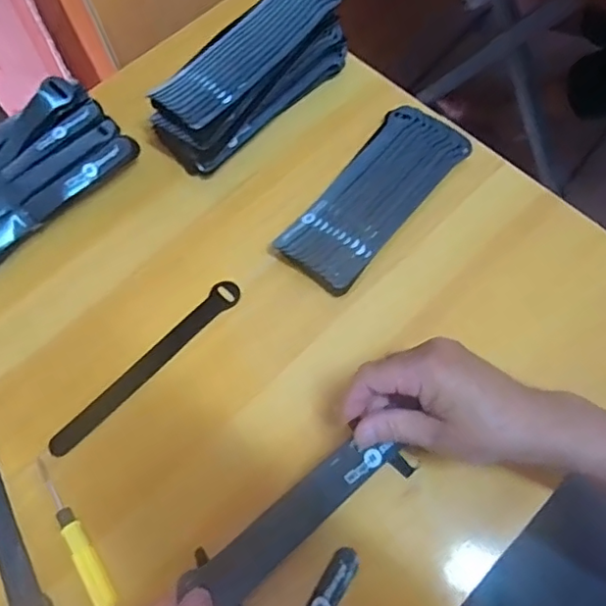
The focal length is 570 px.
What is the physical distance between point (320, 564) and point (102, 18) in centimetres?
74.0

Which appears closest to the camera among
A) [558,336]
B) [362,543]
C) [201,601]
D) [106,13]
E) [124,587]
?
[201,601]

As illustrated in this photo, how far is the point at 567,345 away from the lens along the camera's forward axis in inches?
21.58

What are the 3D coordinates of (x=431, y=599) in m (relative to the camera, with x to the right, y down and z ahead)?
(0.172, 0.394, 0.763)

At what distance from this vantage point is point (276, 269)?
51.3 cm

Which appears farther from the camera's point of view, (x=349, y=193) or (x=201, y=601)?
(x=349, y=193)

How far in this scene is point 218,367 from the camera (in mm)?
489

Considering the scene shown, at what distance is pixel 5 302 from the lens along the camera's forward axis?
516mm

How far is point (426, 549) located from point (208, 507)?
0.442 m

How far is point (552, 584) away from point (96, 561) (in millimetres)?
380

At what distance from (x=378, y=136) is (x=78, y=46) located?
413 millimetres

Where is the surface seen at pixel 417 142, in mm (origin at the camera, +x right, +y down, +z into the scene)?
(109, -153, 538)

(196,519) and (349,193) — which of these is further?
(349,193)

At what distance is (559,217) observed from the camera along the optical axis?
521mm

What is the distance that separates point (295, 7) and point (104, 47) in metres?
0.241

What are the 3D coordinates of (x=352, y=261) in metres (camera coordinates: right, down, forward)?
(0.044, -0.037, 0.500)

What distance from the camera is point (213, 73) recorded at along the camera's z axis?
52.4 cm

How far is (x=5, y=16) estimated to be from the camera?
2.079 ft

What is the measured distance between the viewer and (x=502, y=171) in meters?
0.521

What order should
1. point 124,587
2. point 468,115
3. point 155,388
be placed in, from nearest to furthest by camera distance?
1. point 124,587
2. point 155,388
3. point 468,115

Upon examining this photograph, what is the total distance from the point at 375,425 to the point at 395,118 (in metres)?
0.310

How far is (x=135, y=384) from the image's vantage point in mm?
490

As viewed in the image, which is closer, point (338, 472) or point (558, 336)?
point (338, 472)
